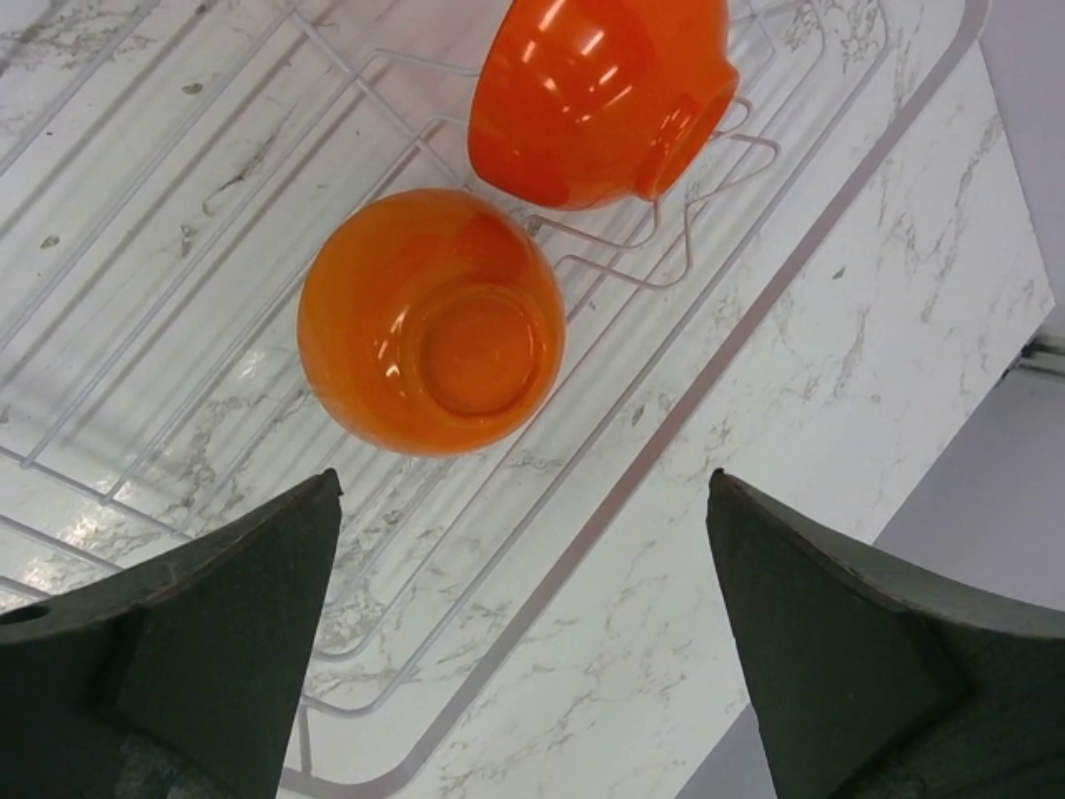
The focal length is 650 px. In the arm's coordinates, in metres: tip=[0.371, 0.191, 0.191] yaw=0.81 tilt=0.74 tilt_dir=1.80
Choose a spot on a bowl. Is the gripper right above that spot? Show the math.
Bowl: pixel (430, 325)
Where the gripper would land: (397, 392)
Error right in the image: about 0.012 m
Error up in the image: about 0.025 m
Image right, in the arm's axes = (cos(yaw), sin(yaw)) = (cos(0.81), sin(0.81)) = (0.689, 0.724)
Image up, in the arm's axes = (-sin(yaw), cos(yaw)) = (-0.724, 0.689)
Move = error right * image right + error up * image up = 0.012 * (0.689, 0.724) + 0.025 * (-0.724, 0.689) = (-0.010, 0.026) m
Goal = tip + move = (0.371, 0.191) + (-0.010, 0.026) = (0.361, 0.217) m
Length of the move = sqrt((-0.010)^2 + 0.026^2) = 0.028 m
Lined up (within 0.02 m)? 0.028 >= 0.02, so no
